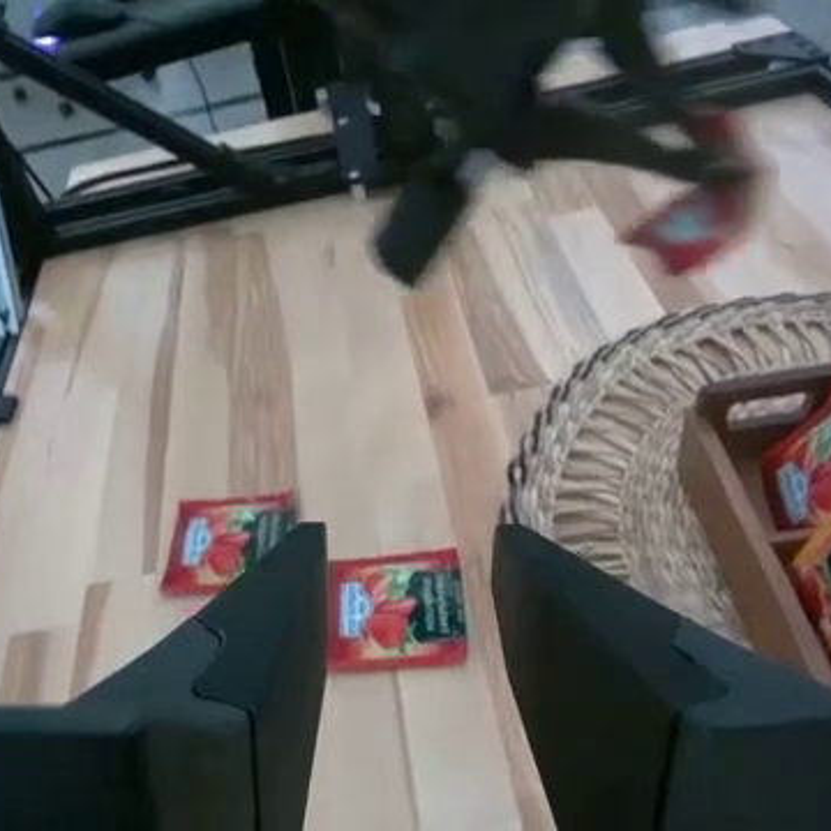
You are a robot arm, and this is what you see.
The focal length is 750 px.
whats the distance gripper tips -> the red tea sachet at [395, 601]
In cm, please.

Approximately 30.0 cm.

